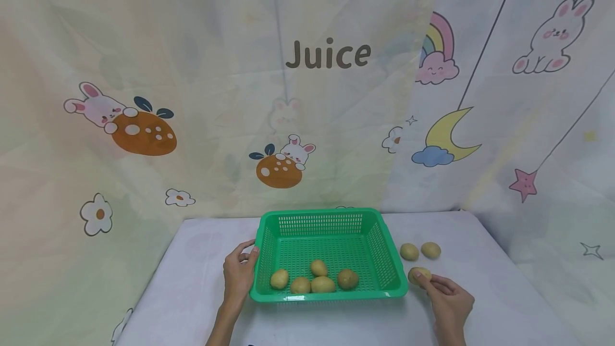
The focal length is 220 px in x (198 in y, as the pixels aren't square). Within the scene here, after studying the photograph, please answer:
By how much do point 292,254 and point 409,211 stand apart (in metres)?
0.458

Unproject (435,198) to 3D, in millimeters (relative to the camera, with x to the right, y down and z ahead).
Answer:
(442, 100, 764)

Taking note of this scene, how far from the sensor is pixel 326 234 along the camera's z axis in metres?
0.710

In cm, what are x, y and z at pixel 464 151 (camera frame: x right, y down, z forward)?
(43.3, -6.3, 61.3)

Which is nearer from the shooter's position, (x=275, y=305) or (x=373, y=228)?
(x=275, y=305)

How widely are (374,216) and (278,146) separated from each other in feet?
1.145

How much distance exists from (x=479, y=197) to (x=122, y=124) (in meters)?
1.026

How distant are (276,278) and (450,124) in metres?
0.610

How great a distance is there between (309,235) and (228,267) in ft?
0.918

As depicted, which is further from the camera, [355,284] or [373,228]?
[373,228]

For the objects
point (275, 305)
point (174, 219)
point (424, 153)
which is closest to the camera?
point (275, 305)

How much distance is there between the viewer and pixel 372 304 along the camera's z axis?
54.5 centimetres

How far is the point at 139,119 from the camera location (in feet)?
1.647

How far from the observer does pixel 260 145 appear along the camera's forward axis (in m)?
0.585

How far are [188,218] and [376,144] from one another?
0.675m

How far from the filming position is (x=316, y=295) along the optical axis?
54.4 cm

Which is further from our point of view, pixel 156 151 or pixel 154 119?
pixel 156 151

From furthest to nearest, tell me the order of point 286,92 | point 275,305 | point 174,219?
1. point 174,219
2. point 275,305
3. point 286,92

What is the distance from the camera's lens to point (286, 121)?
0.533 meters

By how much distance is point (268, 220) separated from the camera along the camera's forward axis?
2.108ft

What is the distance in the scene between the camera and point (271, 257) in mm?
621

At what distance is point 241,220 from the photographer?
810 millimetres

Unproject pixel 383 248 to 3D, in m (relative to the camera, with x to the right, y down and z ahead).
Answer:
(0.201, 0.218, 0.579)
